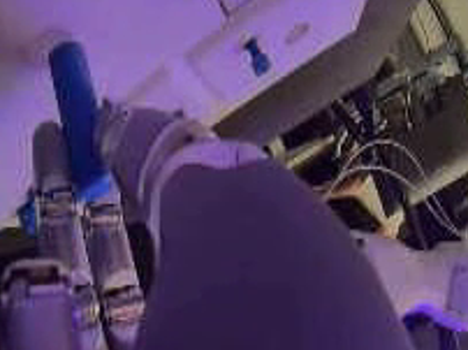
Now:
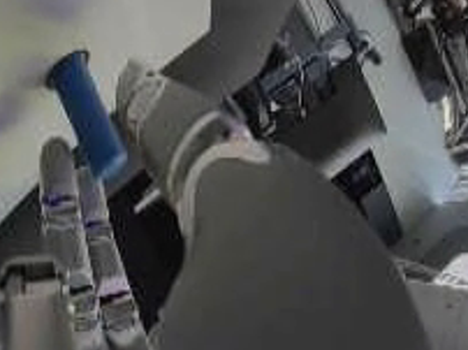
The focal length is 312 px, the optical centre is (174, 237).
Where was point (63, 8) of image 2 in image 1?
[308, 0]
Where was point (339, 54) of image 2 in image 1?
[446, 71]
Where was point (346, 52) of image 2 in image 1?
[453, 70]
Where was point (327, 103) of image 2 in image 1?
[434, 118]
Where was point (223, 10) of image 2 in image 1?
[368, 13]
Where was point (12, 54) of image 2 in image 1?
[285, 16]
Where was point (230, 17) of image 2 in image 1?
[369, 21]
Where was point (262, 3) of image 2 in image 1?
[389, 15]
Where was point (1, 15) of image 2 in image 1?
out of view
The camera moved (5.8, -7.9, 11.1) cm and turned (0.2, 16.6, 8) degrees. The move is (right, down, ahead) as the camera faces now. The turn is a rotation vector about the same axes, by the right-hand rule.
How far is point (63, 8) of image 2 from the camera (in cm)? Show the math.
Same point in image 1: (308, 0)
Lens distortion: too large to triangulate
Depth by eye ≈ 9.4 cm
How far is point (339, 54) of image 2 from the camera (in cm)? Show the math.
Same point in image 1: (446, 71)
Lens distortion: too large to triangulate
Depth by eye ≈ 127.4 cm
